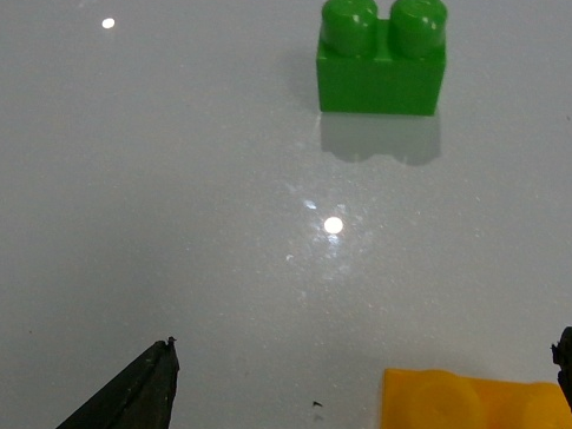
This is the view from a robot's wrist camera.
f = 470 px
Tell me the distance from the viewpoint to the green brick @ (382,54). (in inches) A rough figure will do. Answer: approx. 9 inches
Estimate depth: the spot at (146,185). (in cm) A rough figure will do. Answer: approx. 25 centimeters
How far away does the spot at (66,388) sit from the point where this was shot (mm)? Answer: approx. 205 millimeters
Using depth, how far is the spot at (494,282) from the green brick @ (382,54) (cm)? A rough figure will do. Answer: approx. 12 centimeters
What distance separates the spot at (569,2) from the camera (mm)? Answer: approx. 295 millimeters
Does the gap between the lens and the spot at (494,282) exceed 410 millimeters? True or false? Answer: false
